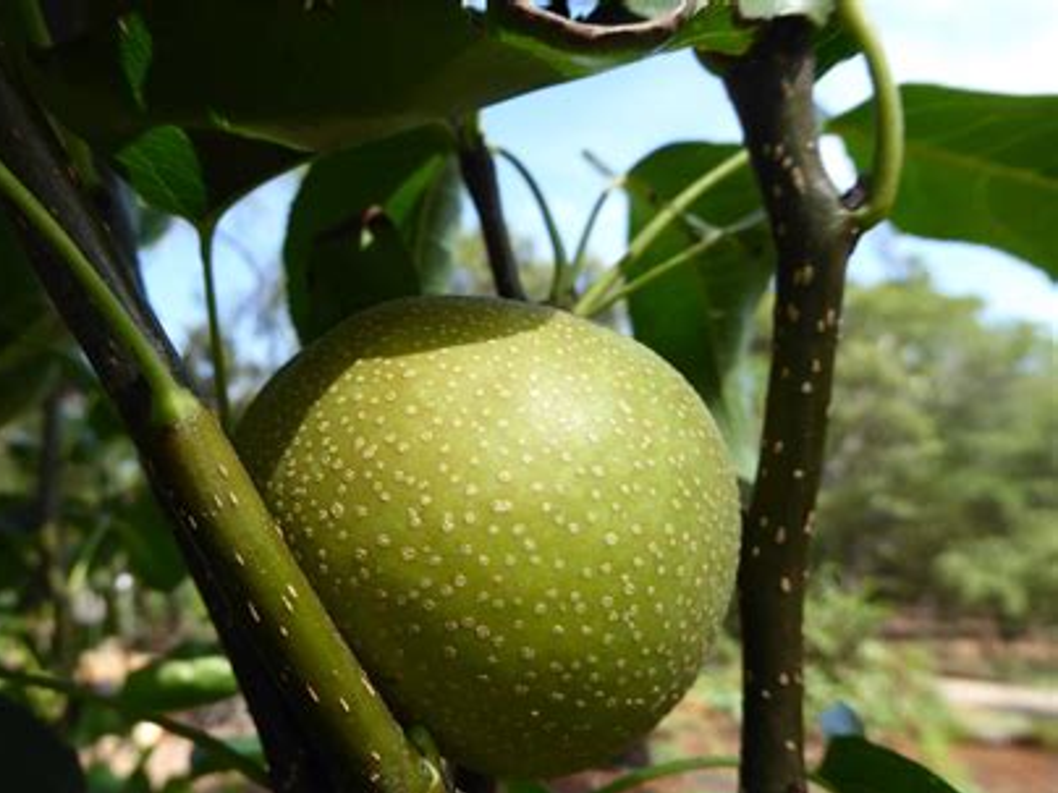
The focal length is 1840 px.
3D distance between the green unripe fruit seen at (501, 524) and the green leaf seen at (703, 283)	12.6 cm.
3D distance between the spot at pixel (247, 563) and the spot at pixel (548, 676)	4.8 cm.
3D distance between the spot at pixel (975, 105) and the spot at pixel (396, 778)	17.1 cm.
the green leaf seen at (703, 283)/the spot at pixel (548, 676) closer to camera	The spot at pixel (548, 676).
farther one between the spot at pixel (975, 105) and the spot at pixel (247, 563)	The spot at pixel (975, 105).
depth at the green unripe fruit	23.9 cm.
